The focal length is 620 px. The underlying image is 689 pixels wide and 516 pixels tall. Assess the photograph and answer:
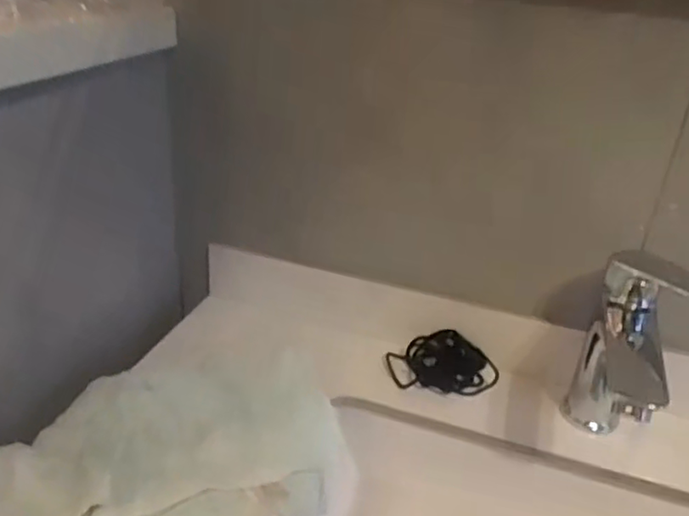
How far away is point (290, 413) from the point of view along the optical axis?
50.8 cm

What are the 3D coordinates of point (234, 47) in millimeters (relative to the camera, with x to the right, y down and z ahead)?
(-104, -199, 581)

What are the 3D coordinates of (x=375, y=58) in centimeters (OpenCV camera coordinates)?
(2.8, -18.3, 56.5)

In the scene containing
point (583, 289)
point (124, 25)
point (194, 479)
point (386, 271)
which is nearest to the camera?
point (194, 479)

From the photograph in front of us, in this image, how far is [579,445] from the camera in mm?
529

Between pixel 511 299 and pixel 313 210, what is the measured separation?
8.37 inches

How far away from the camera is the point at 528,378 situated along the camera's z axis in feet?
1.93

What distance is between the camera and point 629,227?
0.52 m

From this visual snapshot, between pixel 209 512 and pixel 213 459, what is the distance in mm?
44

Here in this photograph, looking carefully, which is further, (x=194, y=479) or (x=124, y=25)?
(x=124, y=25)

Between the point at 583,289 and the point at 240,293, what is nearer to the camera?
the point at 583,289

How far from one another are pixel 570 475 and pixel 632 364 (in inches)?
6.43

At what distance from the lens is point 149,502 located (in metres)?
0.42

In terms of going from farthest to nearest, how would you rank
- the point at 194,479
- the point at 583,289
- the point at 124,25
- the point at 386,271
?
the point at 386,271
the point at 583,289
the point at 124,25
the point at 194,479

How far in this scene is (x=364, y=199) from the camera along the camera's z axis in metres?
0.61

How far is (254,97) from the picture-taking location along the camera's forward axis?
60.0cm

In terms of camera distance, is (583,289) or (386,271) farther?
(386,271)

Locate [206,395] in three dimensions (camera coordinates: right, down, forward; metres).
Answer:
(-0.116, 0.116, 0.517)

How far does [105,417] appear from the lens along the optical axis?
0.47 metres

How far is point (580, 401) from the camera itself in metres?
0.54

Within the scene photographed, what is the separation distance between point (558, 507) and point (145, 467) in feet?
1.17

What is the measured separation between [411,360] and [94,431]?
0.933ft

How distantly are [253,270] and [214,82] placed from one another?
0.621ft
